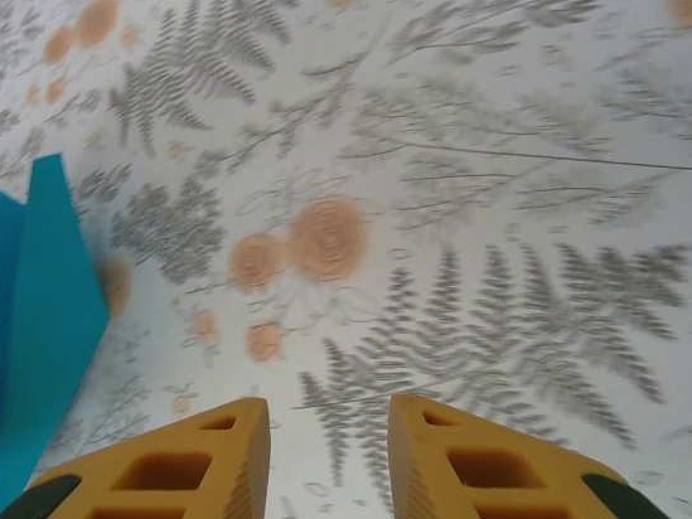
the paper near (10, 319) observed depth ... 26.4 centimeters
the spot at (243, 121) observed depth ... 26.5 centimeters
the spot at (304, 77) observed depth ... 25.3 centimeters
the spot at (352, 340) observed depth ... 21.9 centimeters
